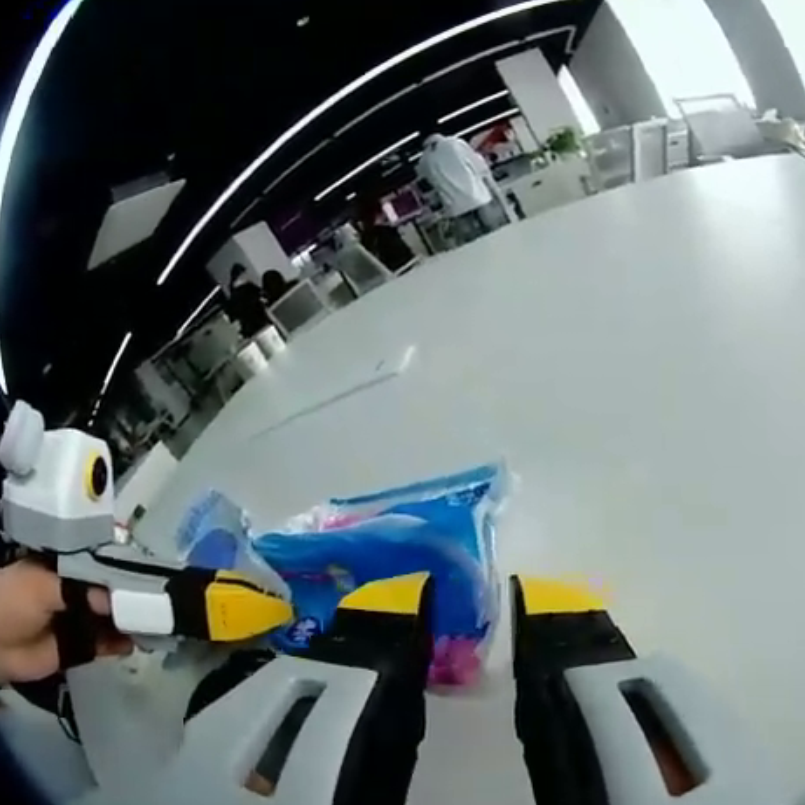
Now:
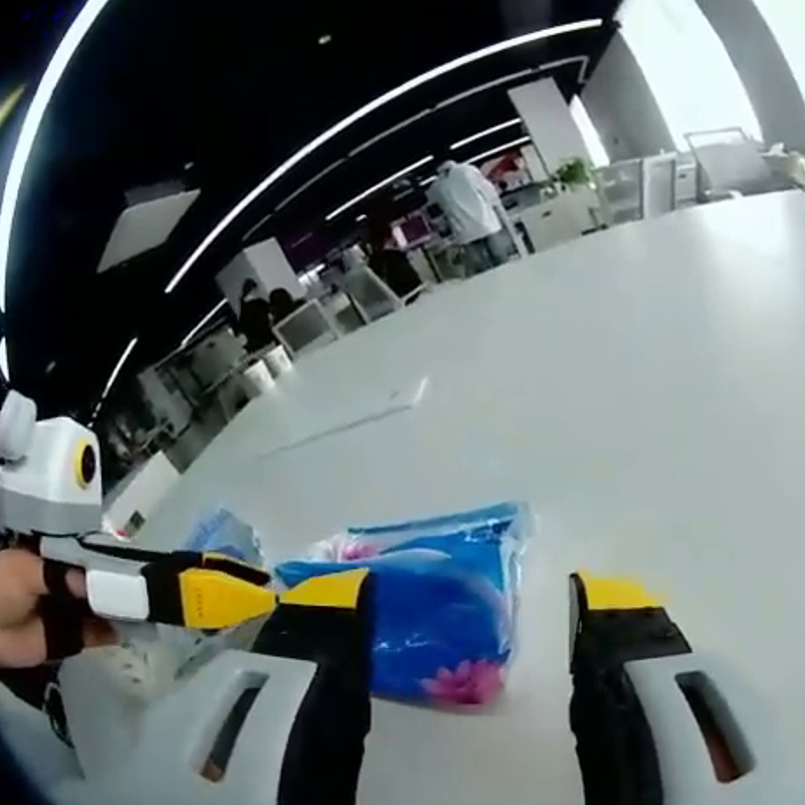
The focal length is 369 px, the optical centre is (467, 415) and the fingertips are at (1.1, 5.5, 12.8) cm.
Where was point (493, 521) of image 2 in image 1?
[473, 484]
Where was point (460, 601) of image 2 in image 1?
[438, 571]
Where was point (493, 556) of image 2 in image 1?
[467, 519]
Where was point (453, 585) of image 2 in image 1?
[430, 554]
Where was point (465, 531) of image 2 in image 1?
[446, 496]
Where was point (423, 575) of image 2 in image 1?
[400, 543]
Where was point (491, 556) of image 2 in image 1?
[465, 519]
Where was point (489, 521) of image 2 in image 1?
[470, 484]
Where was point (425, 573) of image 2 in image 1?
[402, 541]
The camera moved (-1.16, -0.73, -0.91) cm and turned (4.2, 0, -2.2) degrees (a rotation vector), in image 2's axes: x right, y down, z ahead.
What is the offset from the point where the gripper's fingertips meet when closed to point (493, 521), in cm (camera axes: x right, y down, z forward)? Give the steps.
In image 1: (473, 484)
Lens distortion: small
Without the rotation = (473, 484) rotated by (-4.2, 0, 2.2) degrees = (470, 513)
Shift in x = 470 − 493 = -23 px
Pixels from centre = 470 − 467 = 3 px
Depth = (focal length × move right − pixels from centre × move ahead) / shift = (369 × (-1.16) − 3 × (-0.91)) / (-23) = (-428.04 − (-2.73)) / (-23) = -425.31 / (-23) = 18.5 cm
Right of the camera ≈ 1.3 cm
Down from the camera ≈ 5.5 cm
From the fingertips = (right, down, depth) − fingertips = (1.3, 5.5, 18.5) − (1.1, 5.5, 12.8) = (0.2, 0.0, 5.7) cm
Between the fingers? no
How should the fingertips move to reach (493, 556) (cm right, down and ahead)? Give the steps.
In image 1: (467, 519)
Lens distortion: small
Without the rotation = (467, 519) rotated by (-4.2, 0, 2.2) degrees = (462, 549)
Shift in x = 462 − 493 = -31 px
Pixels from centre = 462 − 467 = -5 px
Depth = (focal length × move right − pixels from centre × move ahead) / shift = (369 × (-1.16) − (-5) × (-0.91)) / (-31) = (-428.04 − 4.55) / (-31) = -432.59 / (-31) = 14.0 cm
Right of the camera ≈ 1.0 cm
Down from the camera ≈ 5.6 cm
From the fingertips = (right, down, depth) − fingertips = (1.0, 5.6, 14.0) − (1.1, 5.5, 12.8) = (-0.1, 0.1, 1.2) cm
Between the fingers? maybe
